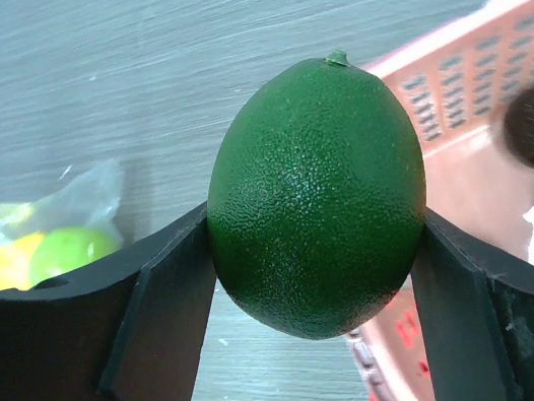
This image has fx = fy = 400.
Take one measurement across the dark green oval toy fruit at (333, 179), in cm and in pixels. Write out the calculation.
Physical size ≈ 7.4 cm
Edges: (241, 307), (394, 96)
Size in the image = √((394 - 241)² + (307 - 96)²) = 261 px
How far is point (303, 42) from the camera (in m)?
0.41
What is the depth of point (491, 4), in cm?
19.5
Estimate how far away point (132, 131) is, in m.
0.47
